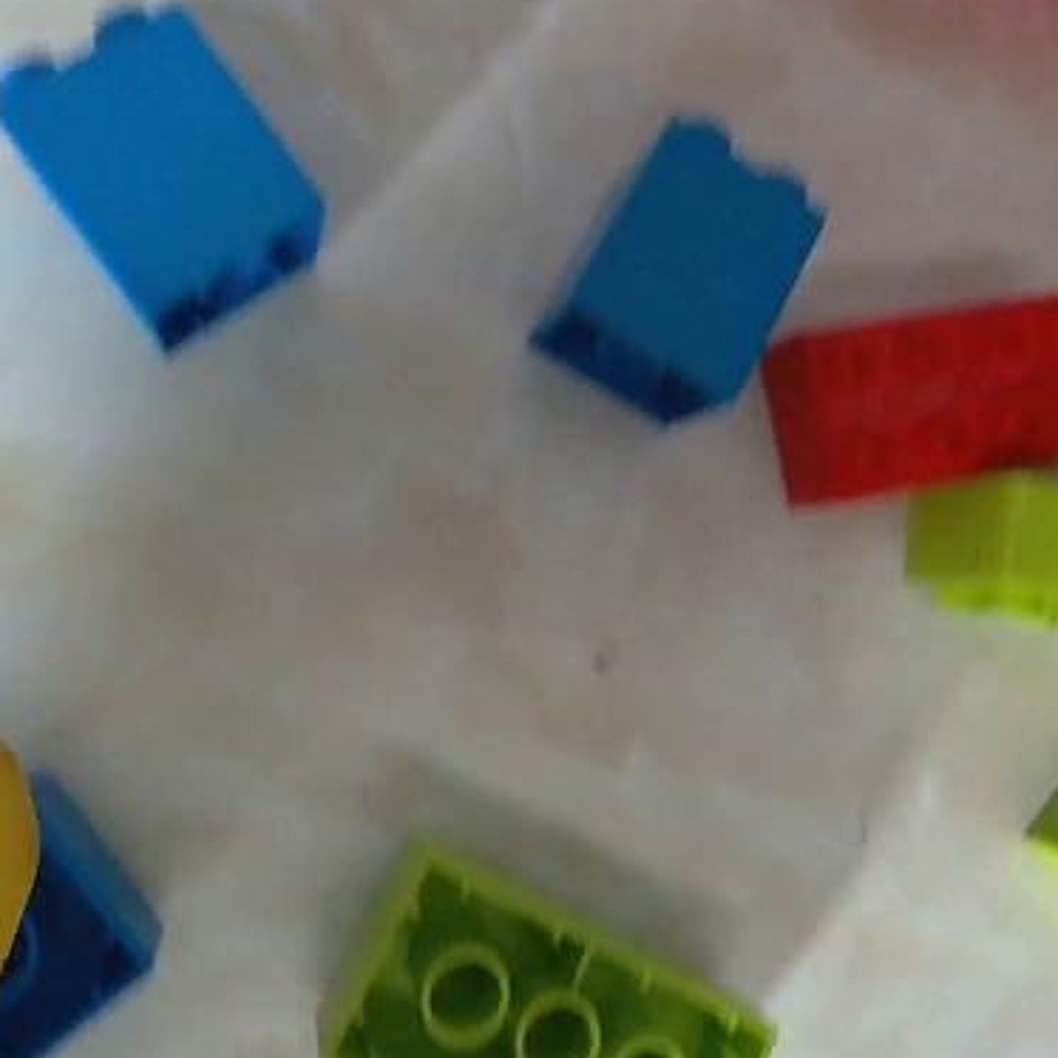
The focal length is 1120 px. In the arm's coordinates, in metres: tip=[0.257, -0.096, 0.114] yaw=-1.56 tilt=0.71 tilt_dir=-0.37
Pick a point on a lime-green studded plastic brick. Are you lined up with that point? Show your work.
Lime-green studded plastic brick: at (537, 1019)
Spot straight below the gripper: (398, 709)
Gap right in the image: about 0.021 m
Gap up in the image: about -0.046 m
Image right, in the arm's axes = (cos(yaw), sin(yaw)) = (cos(-1.56), sin(-1.56)) = (0.011, -1.000)
Image up, in the arm's axes = (-sin(yaw), cos(yaw)) = (1.000, 0.011)
Move = gap right * image right + gap up * image up = 0.021 * (0.011, -1.000) + (-0.046) * (1.000, 0.011) = (-0.046, -0.022) m
Target = tip + move = (0.257, -0.096) + (-0.046, -0.022) = (0.211, -0.118) m
Length of the move = sqrt((-0.046)^2 + (-0.022)^2) = 0.051 m
Lined up (within 0.02 m)? 0.051 >= 0.02, so no
